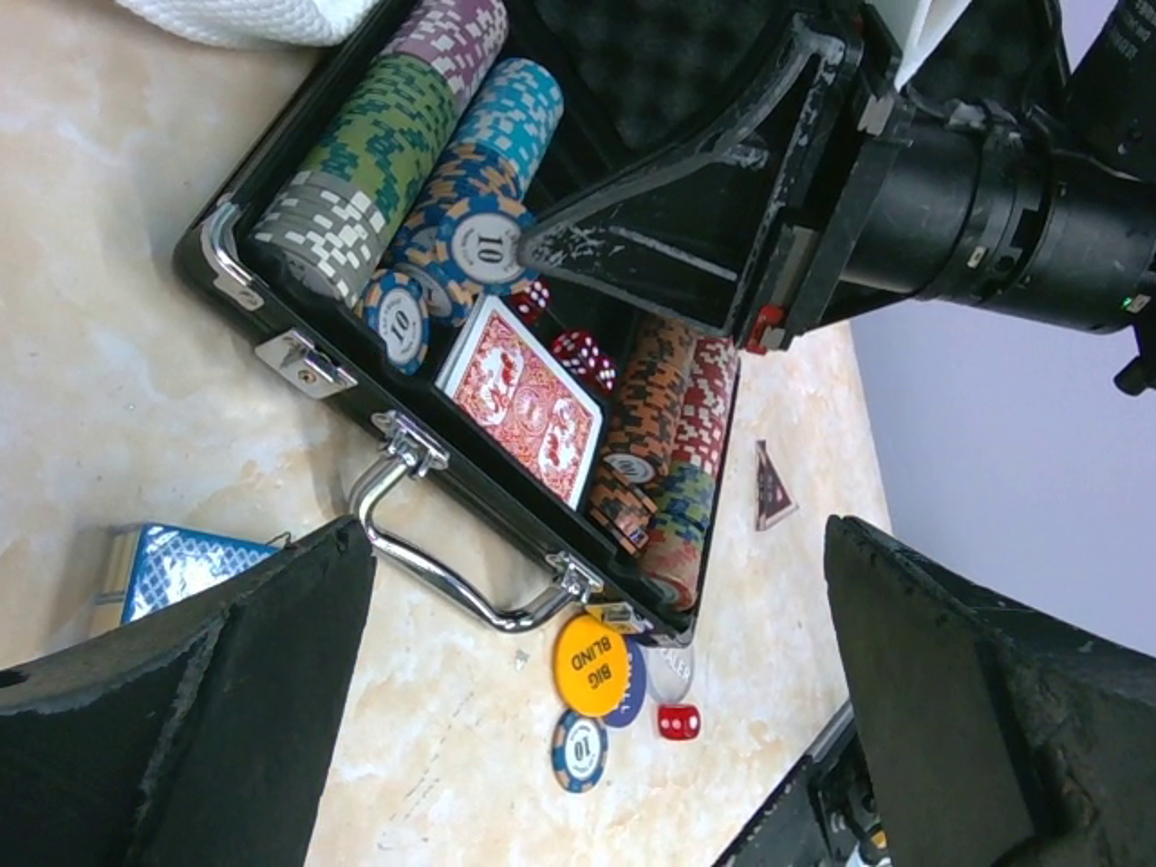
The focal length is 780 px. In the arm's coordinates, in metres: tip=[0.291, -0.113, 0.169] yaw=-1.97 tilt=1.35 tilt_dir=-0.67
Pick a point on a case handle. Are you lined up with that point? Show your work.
Case handle: pixel (416, 456)
Where the gripper would land, going straight down: (212, 607)
Gap right in the image ≈ 0.051 m
Gap up in the image ≈ 0.057 m
Image right, in the arm's axes = (cos(yaw), sin(yaw)) = (cos(-1.97), sin(-1.97)) = (-0.389, -0.921)
Image up, in the arm's axes = (-sin(yaw), cos(yaw)) = (0.921, -0.389)
Move = gap right · image right + gap up · image up = 0.051 · (-0.389, -0.921) + 0.057 · (0.921, -0.389) = (0.033, -0.069) m
Goal = tip + move = (0.291, -0.113) + (0.033, -0.069) = (0.324, -0.182) m
Distance to move = √(0.033² + (-0.069)²) = 0.076 m
Lined up (within 0.02 m)? 0.076 ≥ 0.02, so no
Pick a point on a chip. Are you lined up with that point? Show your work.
Chip: pixel (580, 739)
Where the gripper would land, going straight down: (212, 607)
Gap right in the image ≈ 0.188 m
Gap up in the image ≈ -0.042 m
Image right, in the arm's axes = (cos(yaw), sin(yaw)) = (cos(-1.97), sin(-1.97)) = (-0.389, -0.921)
Image up, in the arm's axes = (-sin(yaw), cos(yaw)) = (0.921, -0.389)
Move = gap right · image right + gap up · image up = 0.188 · (-0.389, -0.921) + (-0.042) · (0.921, -0.389) = (-0.112, -0.157) m
Goal = tip + move = (0.291, -0.113) + (-0.112, -0.157) = (0.179, -0.270) m
Distance to move = √((-0.112)² + (-0.157)²) = 0.193 m
Lined up (within 0.02 m)? 0.193 ≥ 0.02, so no
